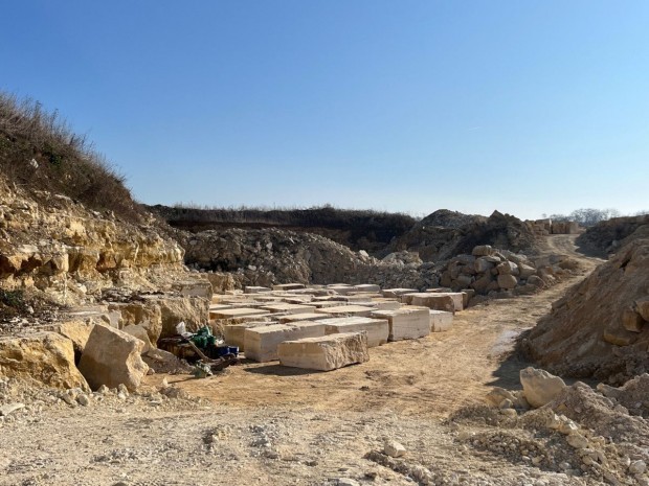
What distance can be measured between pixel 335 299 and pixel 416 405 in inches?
316

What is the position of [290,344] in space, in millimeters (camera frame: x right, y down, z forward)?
(-501, 1494, 8227)

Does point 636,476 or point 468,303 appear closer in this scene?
point 636,476

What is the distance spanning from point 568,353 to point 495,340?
292 centimetres

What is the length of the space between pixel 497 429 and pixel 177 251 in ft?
31.4

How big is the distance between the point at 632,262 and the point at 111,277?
8551 millimetres

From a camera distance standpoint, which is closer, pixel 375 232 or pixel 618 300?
pixel 618 300

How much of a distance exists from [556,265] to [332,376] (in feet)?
45.5

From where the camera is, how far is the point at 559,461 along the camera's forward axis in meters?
3.53

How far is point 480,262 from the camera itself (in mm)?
18234

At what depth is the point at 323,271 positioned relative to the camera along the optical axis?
75.9ft

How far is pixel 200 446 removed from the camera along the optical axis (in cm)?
368

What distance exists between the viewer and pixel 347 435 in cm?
410

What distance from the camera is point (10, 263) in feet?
21.2

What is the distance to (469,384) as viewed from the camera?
741 centimetres

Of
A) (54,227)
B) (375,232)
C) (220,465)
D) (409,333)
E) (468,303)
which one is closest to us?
(220,465)

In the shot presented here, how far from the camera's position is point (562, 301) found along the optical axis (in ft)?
34.7

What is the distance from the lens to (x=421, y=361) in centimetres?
900

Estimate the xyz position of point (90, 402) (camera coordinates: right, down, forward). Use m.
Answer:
(-2.12, 1.45, 5.07)

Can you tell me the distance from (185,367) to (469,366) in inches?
169

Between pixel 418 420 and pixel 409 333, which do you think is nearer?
pixel 418 420

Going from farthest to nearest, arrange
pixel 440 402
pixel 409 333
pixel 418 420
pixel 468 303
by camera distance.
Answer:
pixel 468 303
pixel 409 333
pixel 440 402
pixel 418 420

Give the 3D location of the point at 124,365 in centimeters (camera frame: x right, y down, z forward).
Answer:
(-212, 129, 590)
